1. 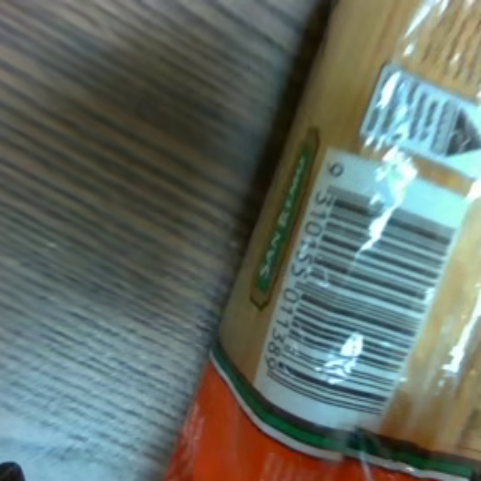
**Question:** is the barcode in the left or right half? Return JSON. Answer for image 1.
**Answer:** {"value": "right"}

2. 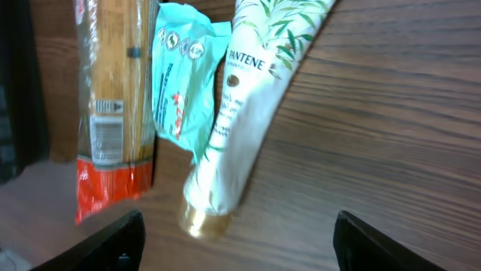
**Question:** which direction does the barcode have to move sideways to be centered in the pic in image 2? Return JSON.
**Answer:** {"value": "right"}

